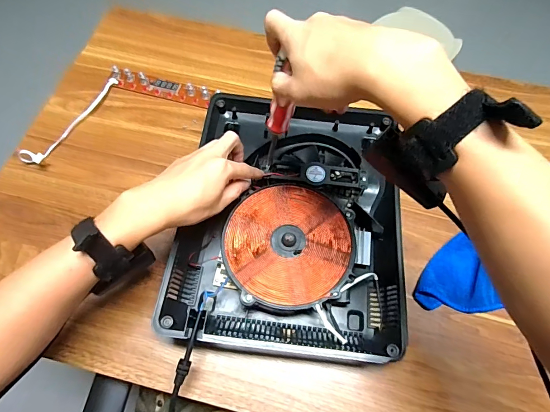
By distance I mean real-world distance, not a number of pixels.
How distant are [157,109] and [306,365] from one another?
447 mm

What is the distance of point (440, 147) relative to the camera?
22.5cm

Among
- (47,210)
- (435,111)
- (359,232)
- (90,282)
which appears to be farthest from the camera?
(47,210)

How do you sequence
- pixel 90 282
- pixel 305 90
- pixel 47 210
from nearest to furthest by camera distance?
1. pixel 305 90
2. pixel 90 282
3. pixel 47 210

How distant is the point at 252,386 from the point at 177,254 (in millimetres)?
175

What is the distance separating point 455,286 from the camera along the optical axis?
46.2 centimetres

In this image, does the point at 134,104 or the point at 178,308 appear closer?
the point at 178,308

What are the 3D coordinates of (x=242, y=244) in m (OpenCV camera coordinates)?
(-0.039, 0.046, 0.437)

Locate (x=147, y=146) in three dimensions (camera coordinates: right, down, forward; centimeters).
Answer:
(-19.6, -9.2, 56.0)

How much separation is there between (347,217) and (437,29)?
3.100 ft

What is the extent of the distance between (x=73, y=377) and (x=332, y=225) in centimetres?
47.9

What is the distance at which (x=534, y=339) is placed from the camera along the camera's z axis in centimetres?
23.7

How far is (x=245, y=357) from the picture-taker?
43.1 cm

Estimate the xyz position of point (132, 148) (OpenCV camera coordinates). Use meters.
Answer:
(-0.218, -0.088, 0.556)

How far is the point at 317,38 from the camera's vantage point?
0.278m

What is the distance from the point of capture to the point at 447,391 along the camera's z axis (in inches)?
16.64

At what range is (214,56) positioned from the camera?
2.107 ft

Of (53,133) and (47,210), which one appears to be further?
(53,133)

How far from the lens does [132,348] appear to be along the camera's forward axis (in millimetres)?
435

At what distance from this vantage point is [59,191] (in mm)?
525

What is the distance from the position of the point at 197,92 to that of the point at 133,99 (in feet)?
0.345

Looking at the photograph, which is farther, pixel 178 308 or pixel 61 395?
pixel 61 395

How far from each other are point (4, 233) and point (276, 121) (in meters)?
0.411
